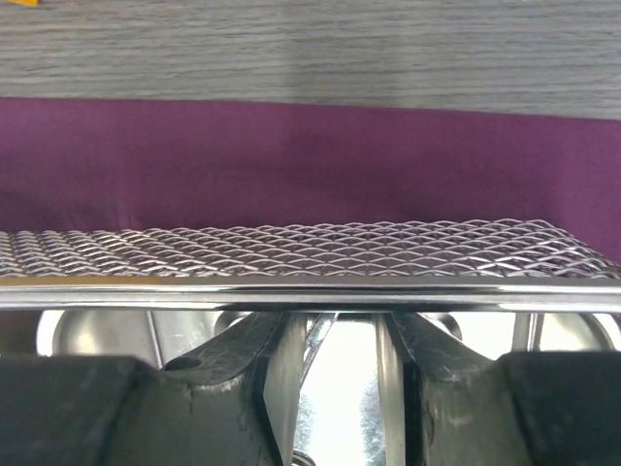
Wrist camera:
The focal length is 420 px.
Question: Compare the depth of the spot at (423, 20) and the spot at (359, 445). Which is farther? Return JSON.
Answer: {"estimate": "spot at (359, 445)"}

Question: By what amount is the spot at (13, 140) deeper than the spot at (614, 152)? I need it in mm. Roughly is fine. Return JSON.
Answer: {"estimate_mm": 31}

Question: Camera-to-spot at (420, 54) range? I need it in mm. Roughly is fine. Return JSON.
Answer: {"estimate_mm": 130}

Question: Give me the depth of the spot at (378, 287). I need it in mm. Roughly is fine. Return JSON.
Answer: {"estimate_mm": 84}

